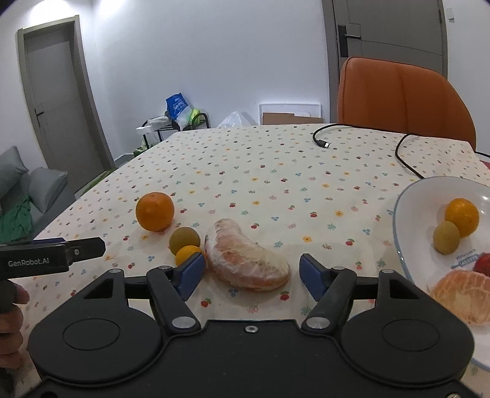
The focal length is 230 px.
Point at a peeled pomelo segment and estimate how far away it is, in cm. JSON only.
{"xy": [245, 255], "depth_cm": 16.3}
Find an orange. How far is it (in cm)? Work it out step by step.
Pixel: (154, 211)
Endpoints: (154, 191), (154, 232)
Apparent span = 232 − 191 = 41 px
Real span ≈ 4.1 cm
Distance from the camera = focal length × real span / apparent span = 230 × 4.1 / 41 = 23.0 cm
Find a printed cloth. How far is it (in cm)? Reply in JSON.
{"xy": [275, 171], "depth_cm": 29.7}
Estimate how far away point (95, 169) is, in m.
2.280
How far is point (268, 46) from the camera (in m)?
1.342
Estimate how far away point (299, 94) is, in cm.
148.9
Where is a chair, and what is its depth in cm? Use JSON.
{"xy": [404, 91], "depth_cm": 47.0}
